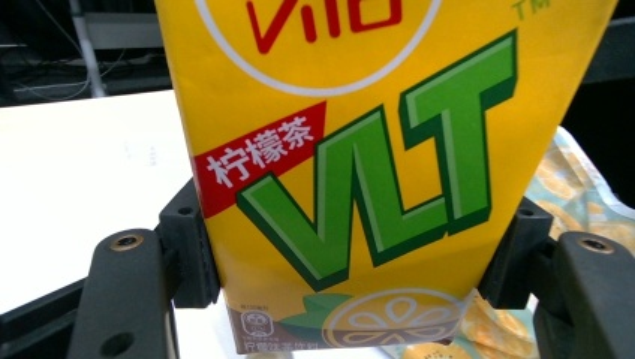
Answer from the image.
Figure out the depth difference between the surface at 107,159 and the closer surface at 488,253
0.24 m.
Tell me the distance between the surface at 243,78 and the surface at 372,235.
0.04 m.
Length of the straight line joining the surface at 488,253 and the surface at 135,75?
1.98 m.
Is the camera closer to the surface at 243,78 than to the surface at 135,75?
Yes.
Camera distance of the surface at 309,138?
0.06 m.
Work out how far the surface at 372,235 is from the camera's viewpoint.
0.07 m.
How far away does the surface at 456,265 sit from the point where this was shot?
0.08 m.
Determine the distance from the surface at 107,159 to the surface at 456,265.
0.34 m.
